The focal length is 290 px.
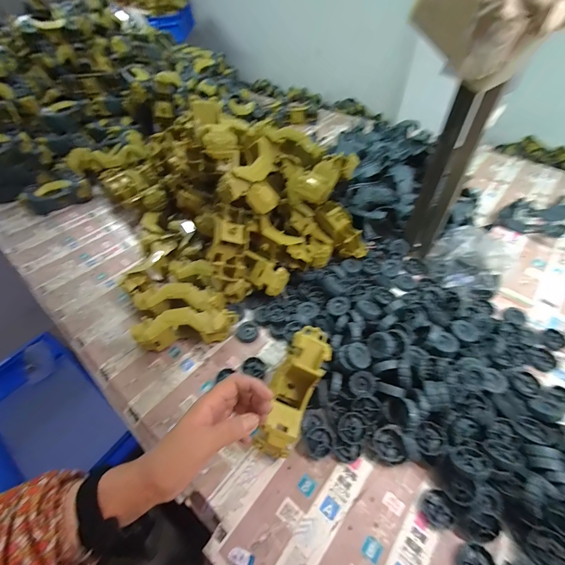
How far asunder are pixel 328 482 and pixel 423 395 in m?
0.169

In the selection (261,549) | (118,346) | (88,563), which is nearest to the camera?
(88,563)

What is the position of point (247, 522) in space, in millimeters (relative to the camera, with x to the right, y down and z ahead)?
(-43, 296, 357)

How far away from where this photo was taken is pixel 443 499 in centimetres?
36.0

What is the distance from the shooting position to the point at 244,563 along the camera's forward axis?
33.4cm

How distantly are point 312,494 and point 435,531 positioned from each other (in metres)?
0.151

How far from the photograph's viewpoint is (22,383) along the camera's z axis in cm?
121.8

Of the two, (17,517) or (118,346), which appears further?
(118,346)

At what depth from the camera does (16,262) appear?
71.0 centimetres

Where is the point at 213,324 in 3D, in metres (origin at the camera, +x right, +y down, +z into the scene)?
(-0.117, 0.071, 0.488)

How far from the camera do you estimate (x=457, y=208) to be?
70.2 centimetres

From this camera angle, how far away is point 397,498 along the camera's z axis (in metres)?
0.370

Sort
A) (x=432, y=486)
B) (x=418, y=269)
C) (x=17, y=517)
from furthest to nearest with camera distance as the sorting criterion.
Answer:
1. (x=418, y=269)
2. (x=432, y=486)
3. (x=17, y=517)

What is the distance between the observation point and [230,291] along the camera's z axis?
1.764 ft

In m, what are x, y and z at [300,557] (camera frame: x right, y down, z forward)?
(0.021, 0.318, 0.335)

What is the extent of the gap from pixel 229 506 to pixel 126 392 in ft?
0.800

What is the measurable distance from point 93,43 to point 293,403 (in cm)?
142.5

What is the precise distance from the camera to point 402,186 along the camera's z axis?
64.4 cm

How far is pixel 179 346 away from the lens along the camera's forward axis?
52.5 centimetres

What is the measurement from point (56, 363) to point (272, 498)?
1.333 m

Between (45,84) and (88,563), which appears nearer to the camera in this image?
(88,563)

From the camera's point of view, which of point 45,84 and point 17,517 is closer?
point 17,517

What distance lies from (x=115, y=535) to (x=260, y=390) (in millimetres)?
183
